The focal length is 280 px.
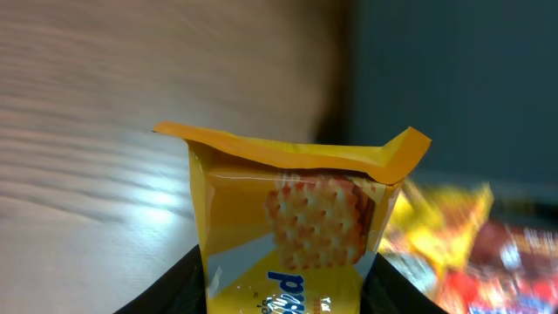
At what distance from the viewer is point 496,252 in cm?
19.2

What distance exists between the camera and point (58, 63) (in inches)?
7.43

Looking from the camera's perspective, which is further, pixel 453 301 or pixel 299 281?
pixel 453 301

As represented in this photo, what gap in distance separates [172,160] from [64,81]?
89 millimetres

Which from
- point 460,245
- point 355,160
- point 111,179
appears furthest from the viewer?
point 111,179

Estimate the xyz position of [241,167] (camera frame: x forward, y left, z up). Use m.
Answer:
(0.064, 0.009, -0.002)

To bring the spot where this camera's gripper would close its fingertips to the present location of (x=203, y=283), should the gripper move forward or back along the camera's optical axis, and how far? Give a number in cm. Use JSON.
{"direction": "back", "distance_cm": 1.8}

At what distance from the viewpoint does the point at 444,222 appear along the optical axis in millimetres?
176

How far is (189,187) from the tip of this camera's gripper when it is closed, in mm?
148

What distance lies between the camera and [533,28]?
18.3cm

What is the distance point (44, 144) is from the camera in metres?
0.20

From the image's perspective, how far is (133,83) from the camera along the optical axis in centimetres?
19.8

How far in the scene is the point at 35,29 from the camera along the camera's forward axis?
0.595 feet

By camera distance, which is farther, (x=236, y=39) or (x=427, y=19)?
(x=236, y=39)

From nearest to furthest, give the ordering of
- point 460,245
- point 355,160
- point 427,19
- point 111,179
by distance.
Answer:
point 355,160
point 427,19
point 460,245
point 111,179

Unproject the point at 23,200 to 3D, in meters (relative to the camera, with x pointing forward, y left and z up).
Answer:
(0.213, 0.196, -0.032)

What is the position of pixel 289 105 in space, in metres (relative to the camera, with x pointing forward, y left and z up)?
(0.214, -0.007, 0.040)

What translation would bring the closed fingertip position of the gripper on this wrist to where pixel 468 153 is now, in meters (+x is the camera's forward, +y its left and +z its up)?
(0.068, -0.110, 0.036)

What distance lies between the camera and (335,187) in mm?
63

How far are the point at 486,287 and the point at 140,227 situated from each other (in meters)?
0.26

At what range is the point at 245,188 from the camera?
0.209 feet

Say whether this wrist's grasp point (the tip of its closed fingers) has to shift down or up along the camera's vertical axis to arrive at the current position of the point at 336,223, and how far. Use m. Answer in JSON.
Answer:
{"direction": "up", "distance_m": 0.018}

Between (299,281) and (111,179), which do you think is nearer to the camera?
(299,281)

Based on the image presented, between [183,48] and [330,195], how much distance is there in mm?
174

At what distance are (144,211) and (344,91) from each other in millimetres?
184

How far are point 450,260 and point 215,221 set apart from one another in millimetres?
196

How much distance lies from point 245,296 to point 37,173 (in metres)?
0.22
